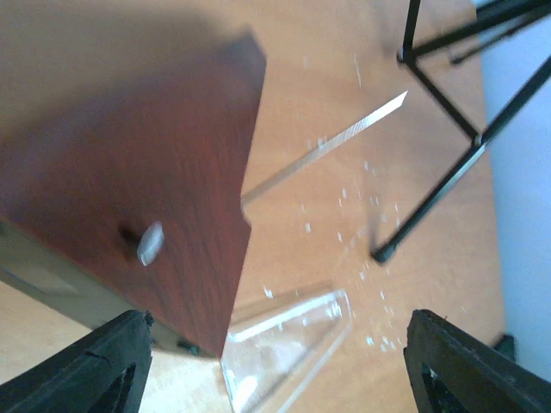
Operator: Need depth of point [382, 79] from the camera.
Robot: Close to 42.7 cm.
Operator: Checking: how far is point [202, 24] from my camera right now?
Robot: That's 24.9 cm.
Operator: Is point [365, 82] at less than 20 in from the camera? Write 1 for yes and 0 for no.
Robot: 1
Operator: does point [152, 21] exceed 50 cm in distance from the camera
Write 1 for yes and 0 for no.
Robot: 0
